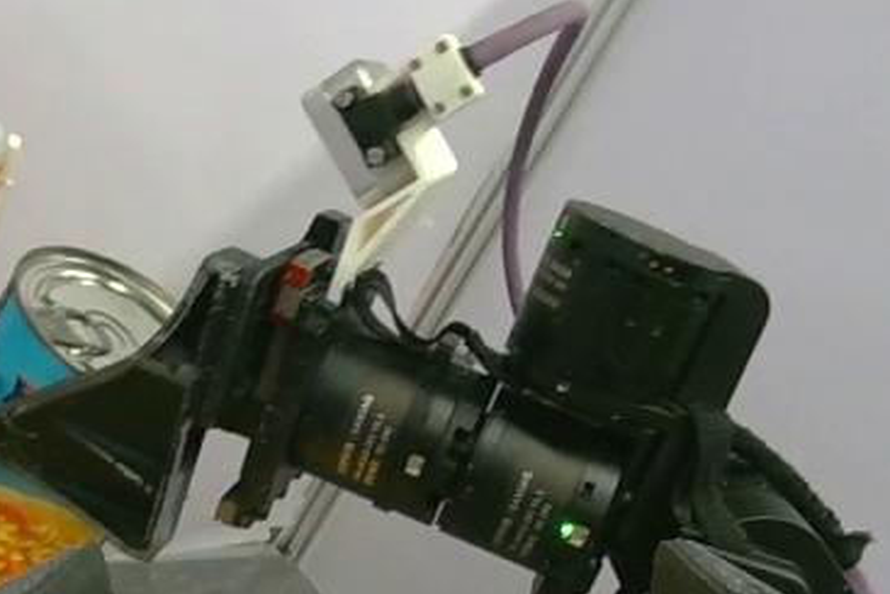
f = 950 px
Operator: Which side of the fingers is the blue-labelled metal can near 76,310 on, and how far over?
A) 11 centimetres right
B) 11 centimetres left
Robot: B) 11 centimetres left
Operator: Would the gripper still be short of the blue-labelled metal can near 76,310 after advancing 20 centimetres in the direction it points?
A) No
B) Yes
Robot: A) No
